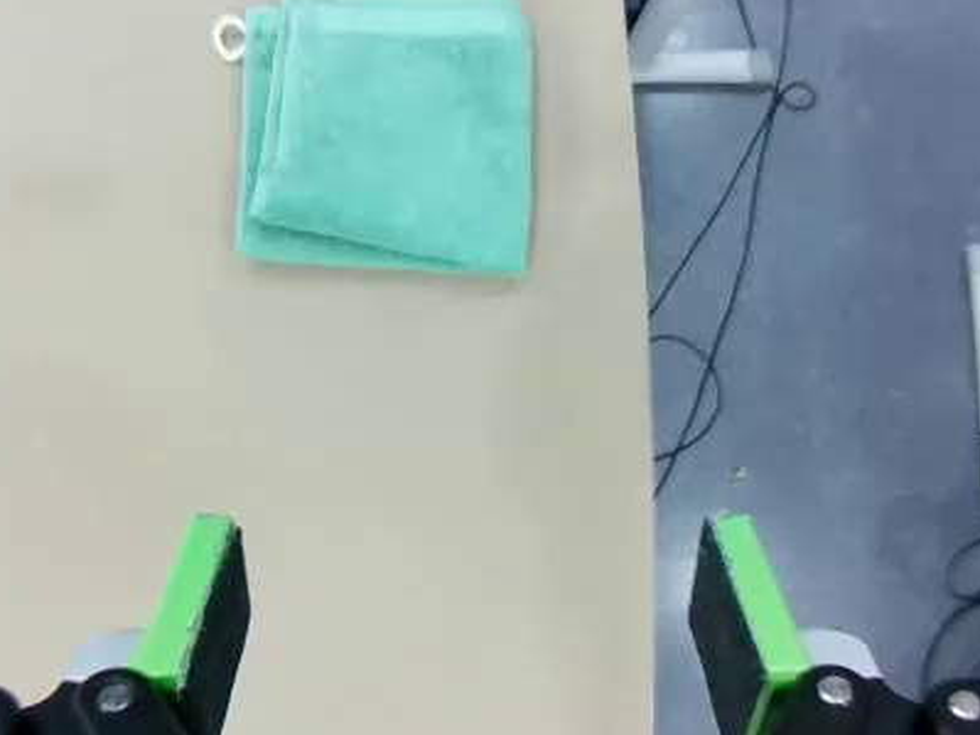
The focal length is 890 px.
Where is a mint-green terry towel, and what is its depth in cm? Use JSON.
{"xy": [384, 129], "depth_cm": 53.6}
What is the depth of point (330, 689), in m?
0.52
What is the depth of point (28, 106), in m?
0.56
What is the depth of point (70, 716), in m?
0.10
